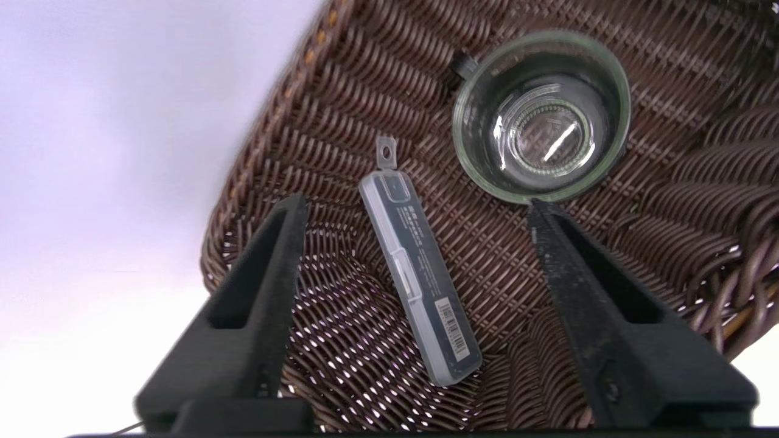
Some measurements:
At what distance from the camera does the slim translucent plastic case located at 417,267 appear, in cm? 22.4 cm
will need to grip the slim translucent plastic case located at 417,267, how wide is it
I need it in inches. 1.2 in
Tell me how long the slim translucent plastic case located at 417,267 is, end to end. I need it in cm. 13.0 cm
